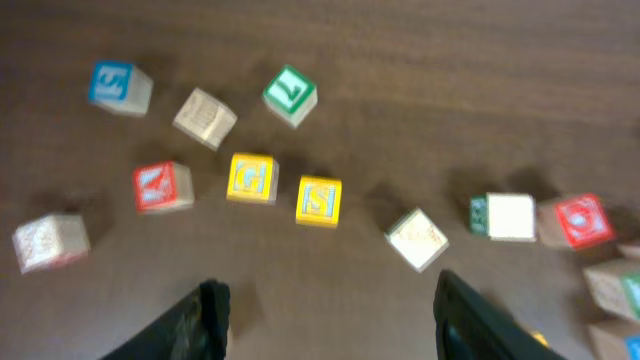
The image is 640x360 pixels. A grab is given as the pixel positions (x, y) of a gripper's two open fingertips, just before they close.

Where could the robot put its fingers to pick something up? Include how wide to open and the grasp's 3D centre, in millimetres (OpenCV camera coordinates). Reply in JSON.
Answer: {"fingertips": [[287, 201], [352, 204]], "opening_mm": 52, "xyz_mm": [0, 18, 260]}

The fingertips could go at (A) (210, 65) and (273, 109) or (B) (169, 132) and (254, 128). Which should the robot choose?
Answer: B

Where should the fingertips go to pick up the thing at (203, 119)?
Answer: [[181, 102], [243, 147]]

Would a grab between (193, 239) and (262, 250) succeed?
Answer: No

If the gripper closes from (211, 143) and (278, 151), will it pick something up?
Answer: No

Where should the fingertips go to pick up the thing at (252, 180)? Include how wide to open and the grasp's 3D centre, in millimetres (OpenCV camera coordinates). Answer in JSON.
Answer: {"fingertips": [[226, 177], [290, 185]], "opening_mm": 54, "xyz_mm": [-50, 1, 264]}

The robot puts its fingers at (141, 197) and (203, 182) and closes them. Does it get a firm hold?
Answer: Yes

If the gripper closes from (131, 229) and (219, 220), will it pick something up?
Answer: No

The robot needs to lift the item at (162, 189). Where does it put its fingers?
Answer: [[167, 150], [180, 229]]

